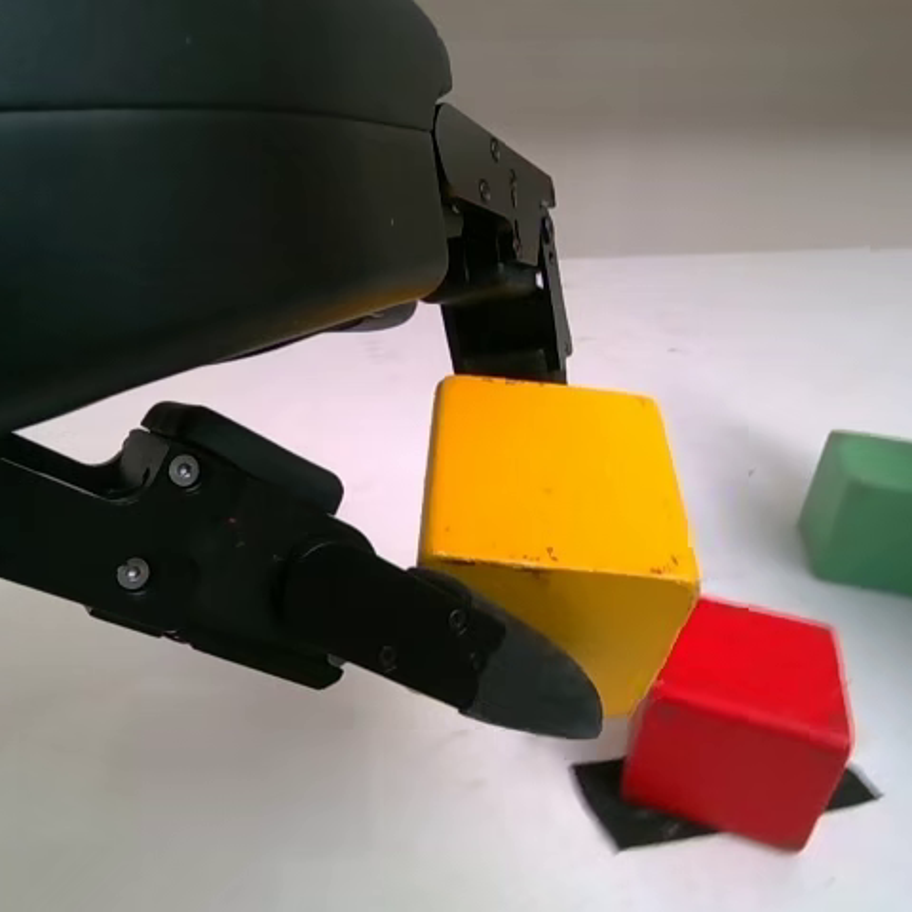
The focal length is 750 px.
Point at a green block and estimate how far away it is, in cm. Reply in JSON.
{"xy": [892, 508], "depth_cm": 28.7}
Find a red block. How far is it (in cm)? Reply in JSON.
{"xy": [740, 749], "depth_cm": 19.1}
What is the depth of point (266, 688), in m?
0.251
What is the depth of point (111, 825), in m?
0.211
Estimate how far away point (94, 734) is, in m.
0.236
